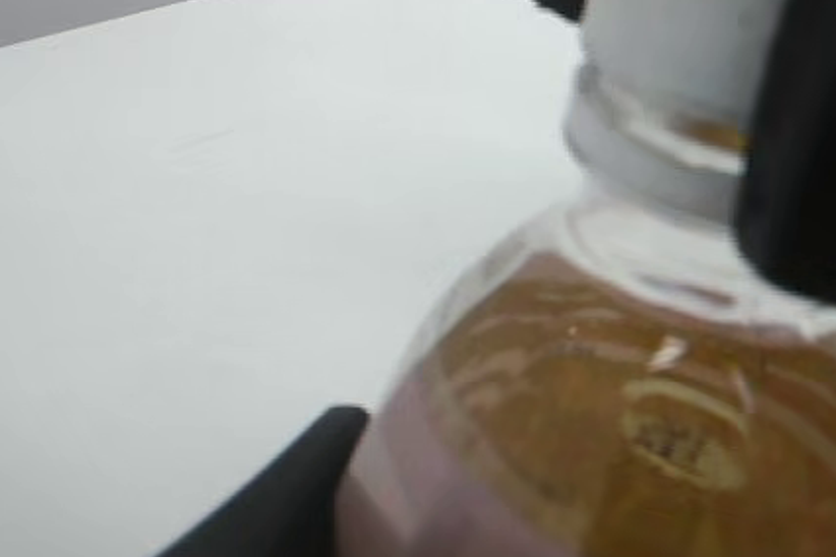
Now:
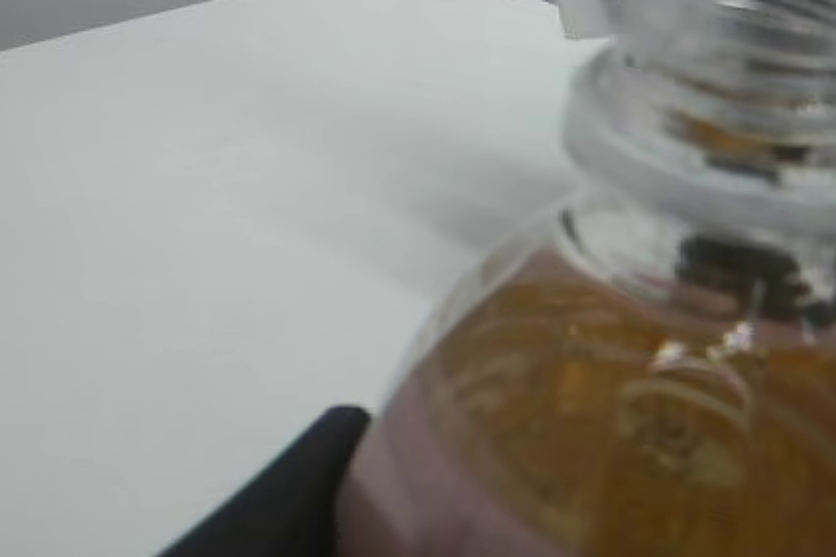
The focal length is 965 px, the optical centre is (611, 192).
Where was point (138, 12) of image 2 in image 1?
[115, 10]
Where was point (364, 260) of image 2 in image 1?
[348, 269]
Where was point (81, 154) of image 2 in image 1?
[58, 159]
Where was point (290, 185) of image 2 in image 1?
[271, 191]
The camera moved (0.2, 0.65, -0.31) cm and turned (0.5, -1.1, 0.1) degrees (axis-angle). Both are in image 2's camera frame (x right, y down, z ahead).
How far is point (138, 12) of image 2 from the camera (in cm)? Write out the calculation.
Same point in image 1: (115, 10)
Lens distortion: small
Corrected for the turn = (115, 10) rotated by (-0.5, 1.1, -0.1) degrees = (139, 21)
Disparity in y = 21 - 12 = 9 px, too small to triangulate
Depth ~ 60.6 cm
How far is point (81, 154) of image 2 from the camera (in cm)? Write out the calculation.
Same point in image 1: (58, 159)
Lens distortion: small
Corrected for the turn = (58, 159) rotated by (-0.5, 1.1, -0.1) degrees = (82, 169)
Disparity in y = 169 - 154 = 15 px
Pixels from centre = 169 - 192 = -23 px
Depth = (focal length * move down - pixels from centre * move ahead) / disparity = (965 * 0.65 - (-23) * (-0.31)) / 15 = (627.25 - 7.13) / 15 = 620.12 / 15 = 41.3 cm
